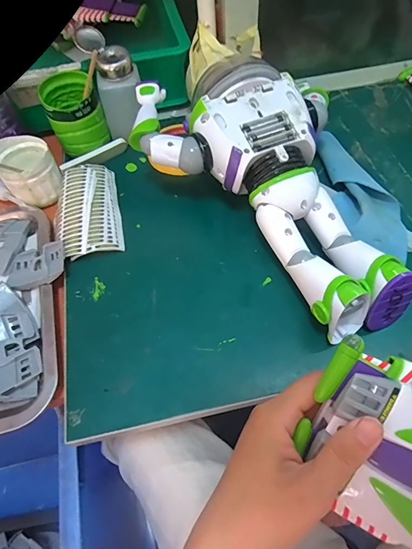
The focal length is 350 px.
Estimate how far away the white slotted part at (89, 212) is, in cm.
39.9
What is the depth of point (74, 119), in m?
0.397
